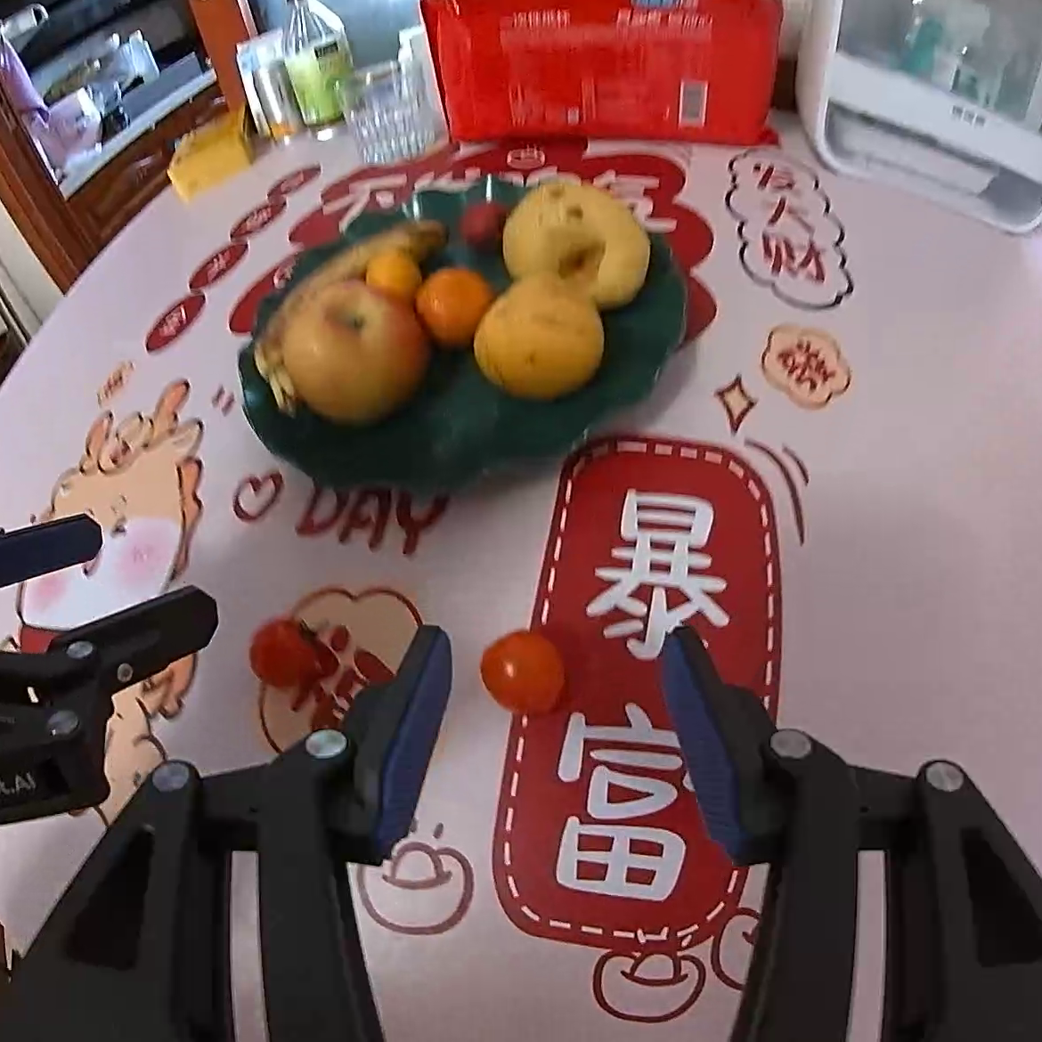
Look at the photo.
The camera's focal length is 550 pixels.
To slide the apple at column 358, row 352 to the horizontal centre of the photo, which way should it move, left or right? right
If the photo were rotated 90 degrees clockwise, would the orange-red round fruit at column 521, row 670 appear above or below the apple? below
